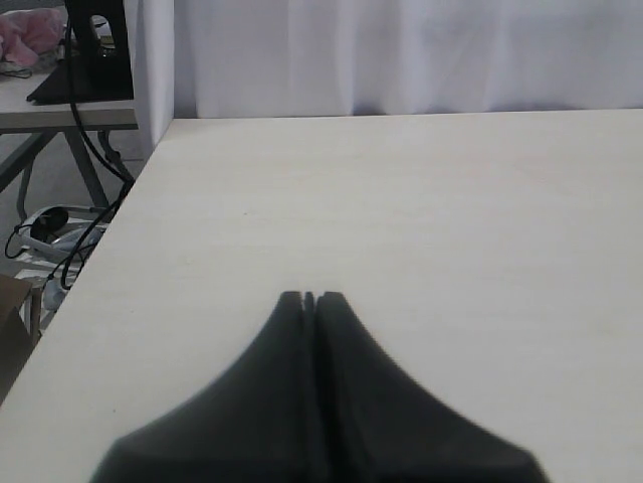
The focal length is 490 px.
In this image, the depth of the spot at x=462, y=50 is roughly 61 cm.
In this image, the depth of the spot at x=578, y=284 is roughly 38 cm.
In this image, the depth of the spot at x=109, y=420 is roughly 30 cm.
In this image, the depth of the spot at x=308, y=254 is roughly 43 cm.
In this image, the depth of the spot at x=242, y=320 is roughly 37 cm.
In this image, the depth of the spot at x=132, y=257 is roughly 44 cm.
